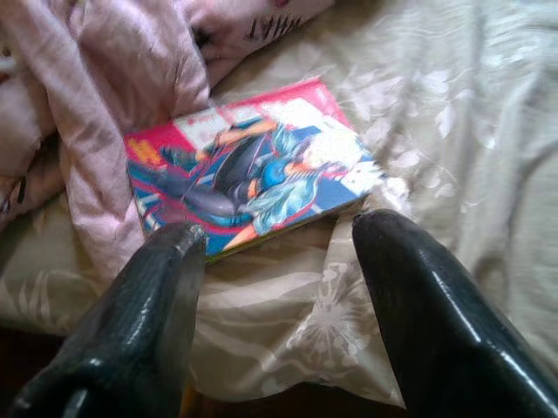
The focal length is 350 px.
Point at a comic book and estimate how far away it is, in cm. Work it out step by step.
Location: (250, 169)
Opposite edges: (138, 208), (356, 134)
Size in the image = √((356 − 138)² + (208 − 134)²) = 230 px
Real size ≈ 21.3 cm
Distance = focal length × real size / size in the image = 350 × 21.3 / 230 = 32.4 cm
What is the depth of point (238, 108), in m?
0.360
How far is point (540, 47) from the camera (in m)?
0.374
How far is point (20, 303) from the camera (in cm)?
34.3
